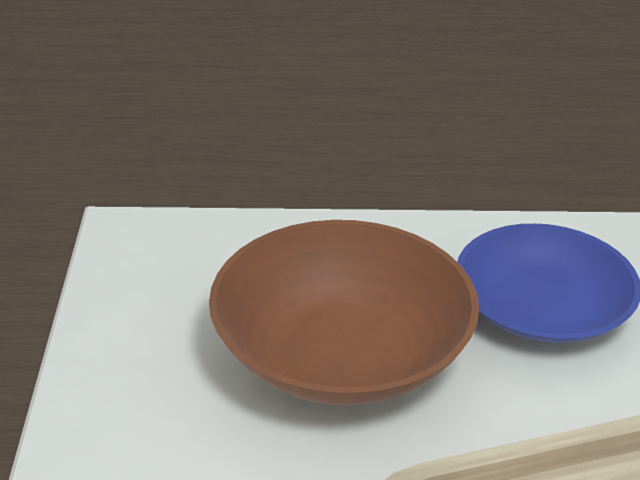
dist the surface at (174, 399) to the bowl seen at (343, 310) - 0.089 metres
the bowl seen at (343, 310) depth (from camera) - 0.514 metres
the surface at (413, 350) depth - 0.492 metres
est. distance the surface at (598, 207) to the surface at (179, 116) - 0.691 metres
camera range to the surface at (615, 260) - 0.528 metres
